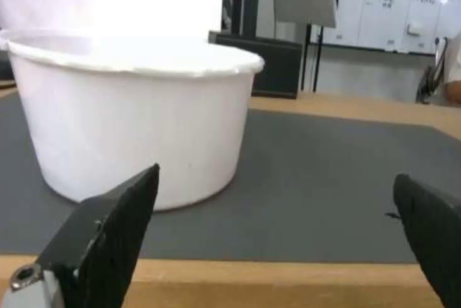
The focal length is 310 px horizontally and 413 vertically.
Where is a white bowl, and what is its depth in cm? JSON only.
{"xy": [116, 105], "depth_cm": 21.3}
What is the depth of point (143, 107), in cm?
21.7
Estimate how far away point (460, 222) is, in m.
0.088
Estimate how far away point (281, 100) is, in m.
0.691
